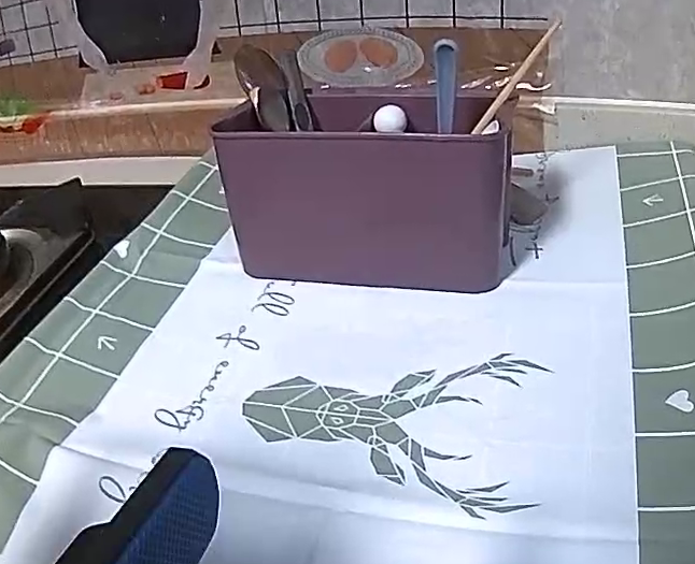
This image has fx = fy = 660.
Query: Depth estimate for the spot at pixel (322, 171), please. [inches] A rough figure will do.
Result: It's 16 in away.
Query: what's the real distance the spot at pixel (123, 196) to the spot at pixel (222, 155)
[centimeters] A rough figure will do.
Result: The distance is about 23 cm.
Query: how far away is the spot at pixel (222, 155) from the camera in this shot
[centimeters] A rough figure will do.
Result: About 42 cm from the camera.
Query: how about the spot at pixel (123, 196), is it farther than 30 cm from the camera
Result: Yes
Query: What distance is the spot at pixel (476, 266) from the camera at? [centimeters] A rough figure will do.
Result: Close to 40 cm.
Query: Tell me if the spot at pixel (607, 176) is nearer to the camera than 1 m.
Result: Yes
